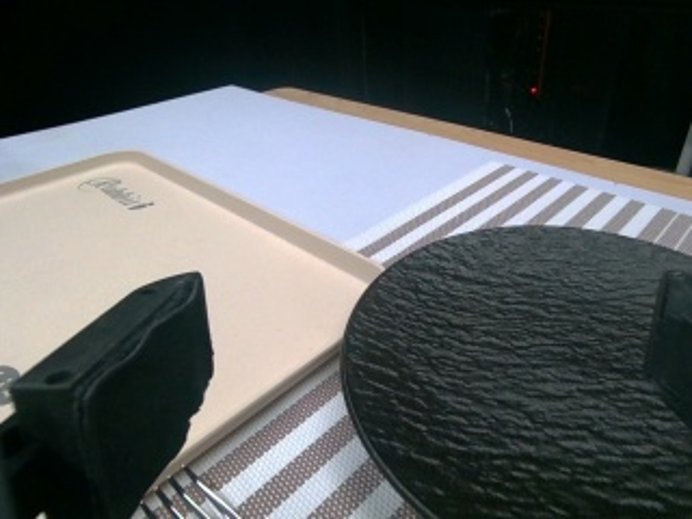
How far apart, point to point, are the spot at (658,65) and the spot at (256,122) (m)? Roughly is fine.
Around 1.40m, point to point.
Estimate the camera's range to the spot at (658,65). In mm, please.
About 1367mm.
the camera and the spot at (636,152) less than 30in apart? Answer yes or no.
No.
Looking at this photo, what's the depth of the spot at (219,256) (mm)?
323mm or so.
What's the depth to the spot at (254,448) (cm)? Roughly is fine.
The camera is 20cm from the spot at (254,448).
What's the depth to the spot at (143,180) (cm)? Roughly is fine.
That's 44cm.
